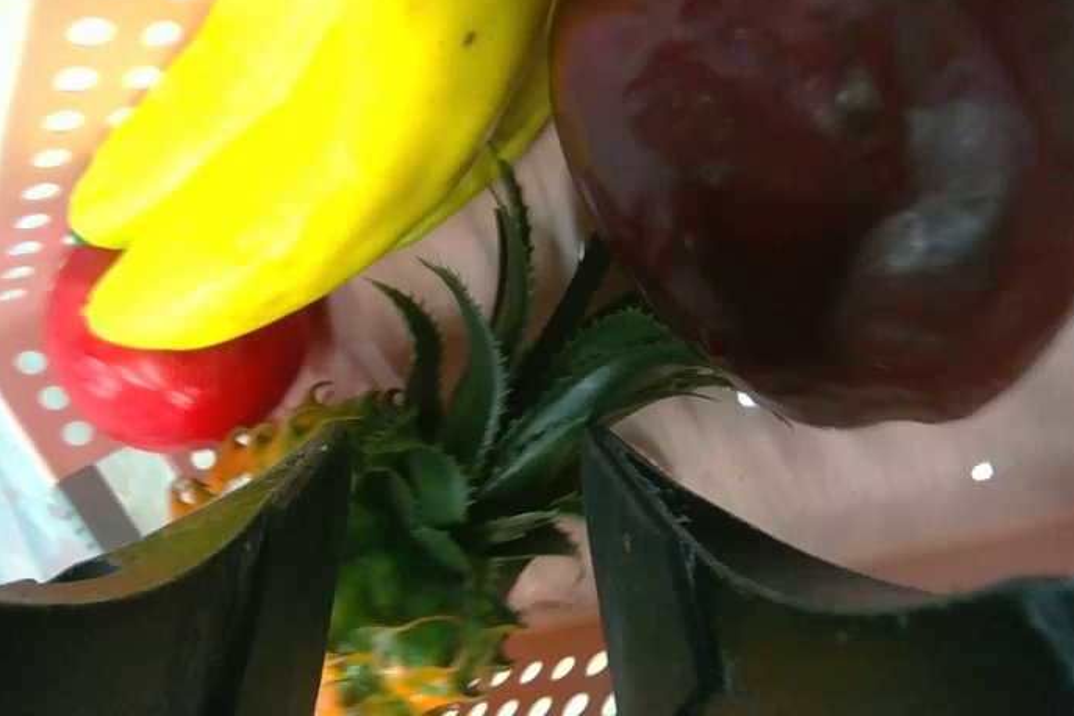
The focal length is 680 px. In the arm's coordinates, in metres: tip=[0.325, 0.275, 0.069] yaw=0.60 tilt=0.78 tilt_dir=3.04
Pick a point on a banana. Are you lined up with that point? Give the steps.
Banana: pixel (307, 138)
Where the gripper would land if lowered vertically: (479, 430)
Error right in the picture: about -0.024 m
Error up in the picture: about 0.064 m
Picture right, in the arm's axes = (cos(yaw), sin(yaw)) = (cos(0.60), sin(0.60)) = (0.825, 0.565)
Picture up, in the arm's axes = (-sin(yaw), cos(yaw)) = (-0.565, 0.825)
Move = error right * picture right + error up * picture up = -0.024 * (0.825, 0.565) + 0.064 * (-0.565, 0.825) = (-0.056, 0.039) m
Target = tip + move = (0.325, 0.275) + (-0.056, 0.039) = (0.269, 0.314) m
Length of the move = sqrt((-0.056)^2 + 0.039^2) = 0.068 m
Lined up (within 0.02 m)? 0.068 >= 0.02, so no
